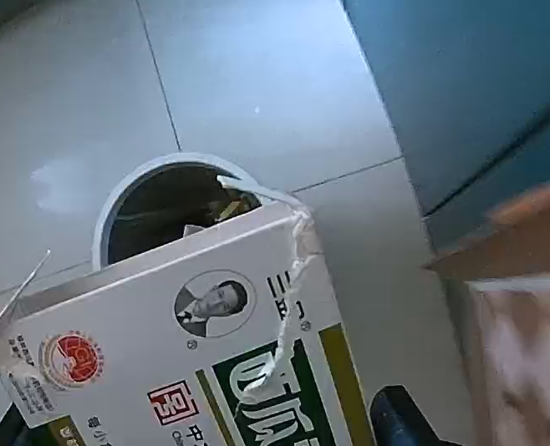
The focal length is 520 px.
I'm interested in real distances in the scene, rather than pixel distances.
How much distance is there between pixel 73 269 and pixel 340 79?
23.24 inches

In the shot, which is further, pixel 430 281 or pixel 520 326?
pixel 430 281

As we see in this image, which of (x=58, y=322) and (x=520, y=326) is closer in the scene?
(x=58, y=322)

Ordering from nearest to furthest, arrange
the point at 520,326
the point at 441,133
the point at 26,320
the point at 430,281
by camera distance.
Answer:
1. the point at 26,320
2. the point at 520,326
3. the point at 441,133
4. the point at 430,281

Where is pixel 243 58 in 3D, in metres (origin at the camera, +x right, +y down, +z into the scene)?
(-0.051, -0.293, 0.885)

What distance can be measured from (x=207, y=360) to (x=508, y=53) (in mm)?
235

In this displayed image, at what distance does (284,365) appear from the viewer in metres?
0.093

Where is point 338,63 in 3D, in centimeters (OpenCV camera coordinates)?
(11.2, -27.3, 85.8)

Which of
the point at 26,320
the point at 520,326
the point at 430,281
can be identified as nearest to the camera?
the point at 26,320

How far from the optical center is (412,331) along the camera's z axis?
80.3 cm

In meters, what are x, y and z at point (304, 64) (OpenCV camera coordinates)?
(0.055, -0.274, 0.867)

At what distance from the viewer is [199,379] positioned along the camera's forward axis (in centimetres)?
9.1

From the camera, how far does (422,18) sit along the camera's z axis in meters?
0.381

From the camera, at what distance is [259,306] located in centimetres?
9.0

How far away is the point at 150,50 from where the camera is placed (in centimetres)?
91.7

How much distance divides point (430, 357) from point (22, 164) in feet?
2.764

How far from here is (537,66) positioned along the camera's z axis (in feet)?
0.702

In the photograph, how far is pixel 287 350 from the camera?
0.092 meters

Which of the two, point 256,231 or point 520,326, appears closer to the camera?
point 256,231

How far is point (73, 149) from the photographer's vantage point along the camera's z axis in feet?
3.040

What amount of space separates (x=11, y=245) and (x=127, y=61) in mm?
430

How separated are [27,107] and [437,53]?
85.9 cm

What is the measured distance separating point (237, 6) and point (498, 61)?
73.2 centimetres
